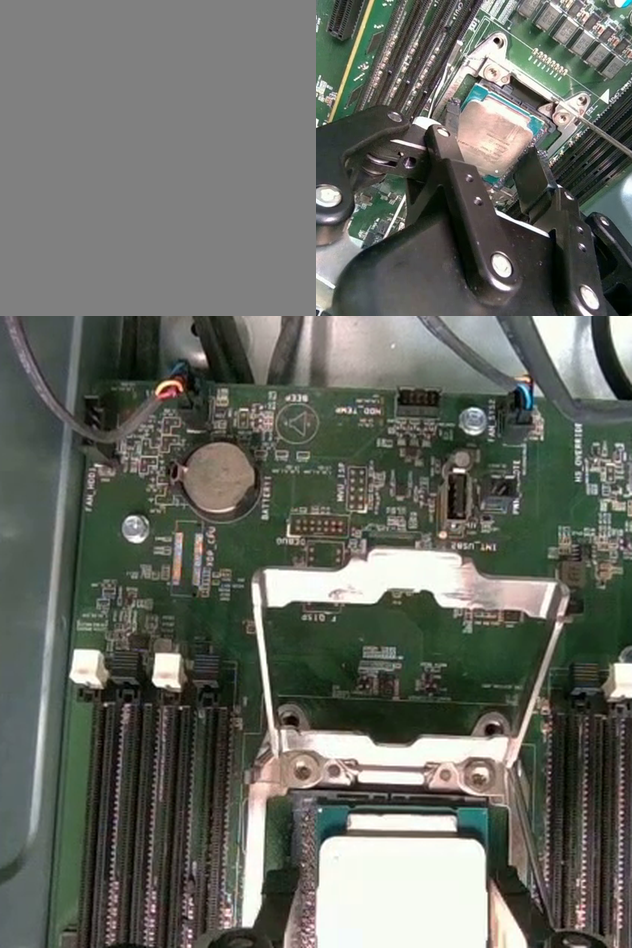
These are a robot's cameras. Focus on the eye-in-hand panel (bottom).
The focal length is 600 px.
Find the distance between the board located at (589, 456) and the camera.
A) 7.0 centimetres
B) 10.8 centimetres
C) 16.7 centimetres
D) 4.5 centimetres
C
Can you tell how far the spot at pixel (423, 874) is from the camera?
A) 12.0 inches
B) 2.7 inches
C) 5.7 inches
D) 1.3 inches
C
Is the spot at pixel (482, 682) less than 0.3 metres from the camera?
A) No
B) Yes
B
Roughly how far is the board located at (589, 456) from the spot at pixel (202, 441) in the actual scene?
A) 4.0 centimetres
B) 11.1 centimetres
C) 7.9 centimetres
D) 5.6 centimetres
B
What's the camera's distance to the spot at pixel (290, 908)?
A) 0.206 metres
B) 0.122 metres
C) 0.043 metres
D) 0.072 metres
B
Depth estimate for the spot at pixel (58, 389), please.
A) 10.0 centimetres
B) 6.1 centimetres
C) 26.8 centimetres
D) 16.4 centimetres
D
